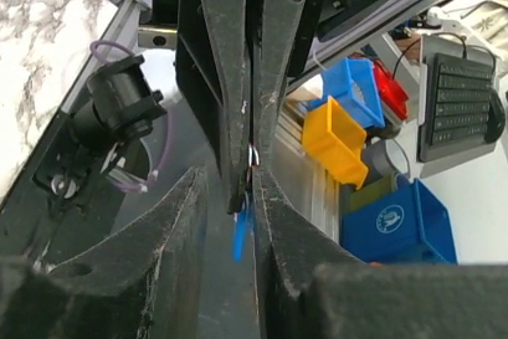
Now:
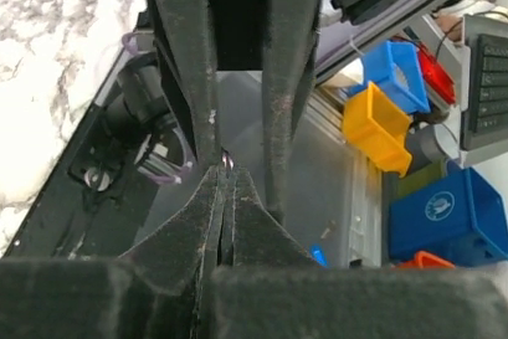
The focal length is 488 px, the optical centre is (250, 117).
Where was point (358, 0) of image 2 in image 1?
[327, 18]
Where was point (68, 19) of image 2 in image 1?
[35, 24]
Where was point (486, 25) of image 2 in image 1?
[441, 45]
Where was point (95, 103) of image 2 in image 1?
[61, 110]
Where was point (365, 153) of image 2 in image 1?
[324, 165]
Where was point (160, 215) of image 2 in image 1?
[126, 223]
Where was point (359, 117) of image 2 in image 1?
[319, 130]
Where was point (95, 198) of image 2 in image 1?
[61, 205]
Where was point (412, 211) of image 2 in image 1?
[364, 224]
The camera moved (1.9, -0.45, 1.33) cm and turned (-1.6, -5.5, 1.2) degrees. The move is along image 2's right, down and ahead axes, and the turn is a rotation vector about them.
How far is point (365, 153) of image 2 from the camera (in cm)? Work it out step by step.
In image 1: (324, 165)
Lens distortion: small
Without the rotation = (324, 165) rotated by (1.6, 5.5, -1.2) degrees = (373, 150)
Parallax in x = 373 − 365 = 8 px, too small to triangulate
Depth by eye ≈ 103.4 cm
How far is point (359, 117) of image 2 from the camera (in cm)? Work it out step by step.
In image 1: (319, 130)
Lens distortion: small
Without the rotation = (319, 130) rotated by (1.6, 5.5, -1.2) degrees = (368, 115)
Parallax in x = 368 − 359 = 9 px, too small to triangulate
Depth by eye ≈ 100.2 cm
